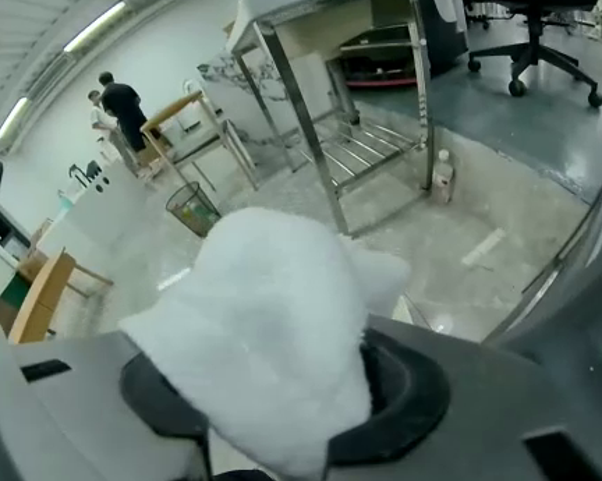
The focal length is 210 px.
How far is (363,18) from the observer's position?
363 millimetres

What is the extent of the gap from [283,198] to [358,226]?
0.485 m

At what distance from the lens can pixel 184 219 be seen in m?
1.103

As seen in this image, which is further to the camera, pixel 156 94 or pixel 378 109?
pixel 156 94

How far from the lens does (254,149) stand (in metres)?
1.424

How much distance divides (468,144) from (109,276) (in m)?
2.403

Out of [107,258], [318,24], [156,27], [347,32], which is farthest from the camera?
[156,27]

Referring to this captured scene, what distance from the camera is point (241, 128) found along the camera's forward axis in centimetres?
128.4

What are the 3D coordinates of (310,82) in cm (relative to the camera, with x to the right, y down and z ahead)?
(7.2, -96.0, 107.0)

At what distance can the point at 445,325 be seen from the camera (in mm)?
538

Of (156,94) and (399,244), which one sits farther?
(156,94)

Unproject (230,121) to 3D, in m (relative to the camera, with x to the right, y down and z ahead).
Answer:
(-0.476, -0.797, 1.227)

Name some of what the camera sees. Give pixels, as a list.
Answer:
- white towel (254, 325)

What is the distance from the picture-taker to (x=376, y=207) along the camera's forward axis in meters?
0.874

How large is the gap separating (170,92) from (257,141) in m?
3.706

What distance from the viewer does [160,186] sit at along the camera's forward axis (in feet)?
7.593

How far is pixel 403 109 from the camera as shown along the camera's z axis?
711mm

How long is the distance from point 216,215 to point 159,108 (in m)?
4.084
